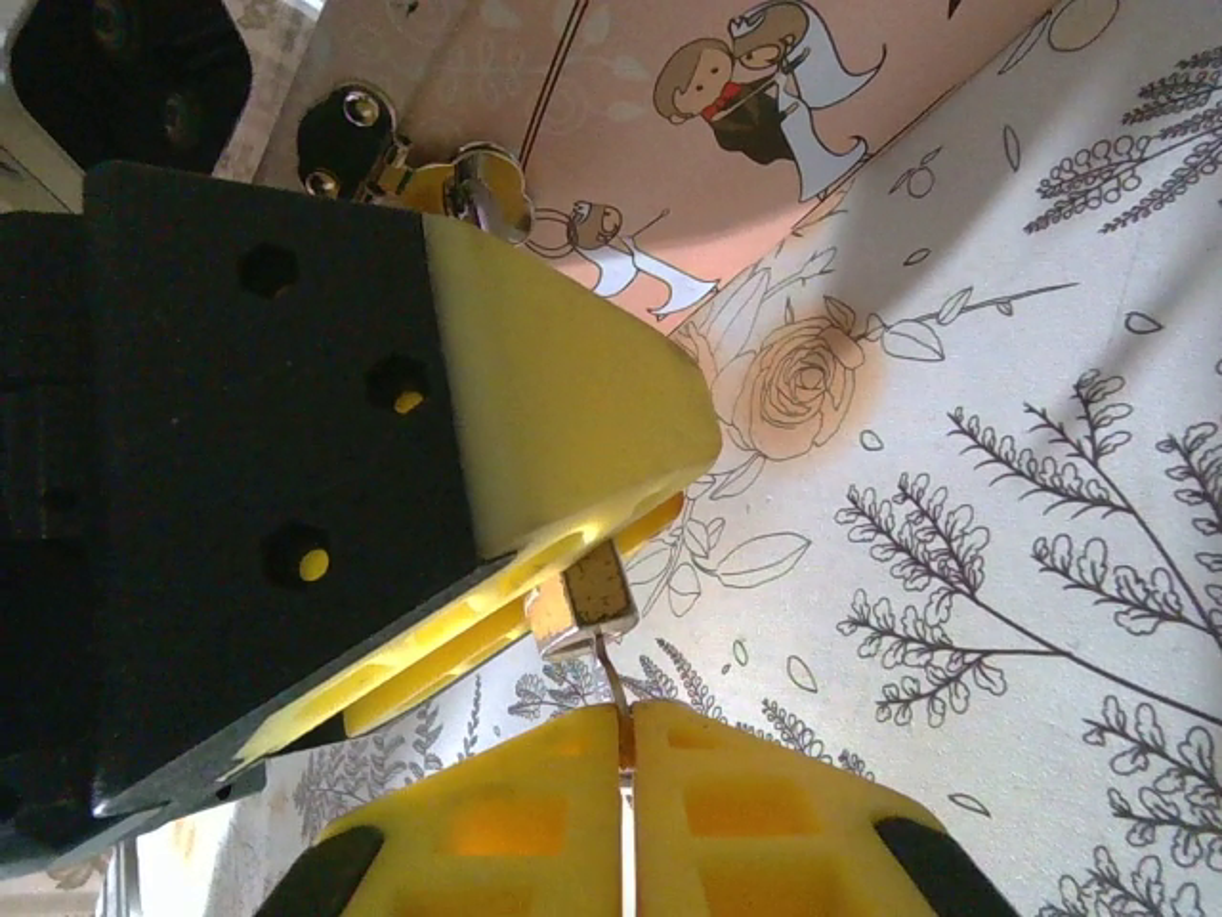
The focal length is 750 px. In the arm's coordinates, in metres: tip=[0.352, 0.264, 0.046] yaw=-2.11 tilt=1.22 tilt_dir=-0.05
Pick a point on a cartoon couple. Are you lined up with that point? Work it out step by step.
Cartoon couple: pixel (764, 86)
Where the gripper would land if lowered straight down: (626, 742)
Gap right in the picture ≈ 0.036 m
Gap up in the picture ≈ 0.093 m
Picture right, in the arm's axes = (cos(yaw), sin(yaw)) = (cos(-2.11), sin(-2.11)) = (-0.513, -0.858)
Picture up, in the arm's axes = (-sin(yaw), cos(yaw)) = (0.858, -0.513)
Move = gap right × picture right + gap up × picture up = 0.036 × (-0.513, -0.858) + 0.093 × (0.858, -0.513) = (0.061, -0.079) m
New position = tip + move = (0.352, 0.264) + (0.061, -0.079) = (0.413, 0.185) m
Length of the move = √(0.061² + (-0.079)²) = 0.100 m
Lined up (within 0.02 m)? 0.100 ≥ 0.02, so no
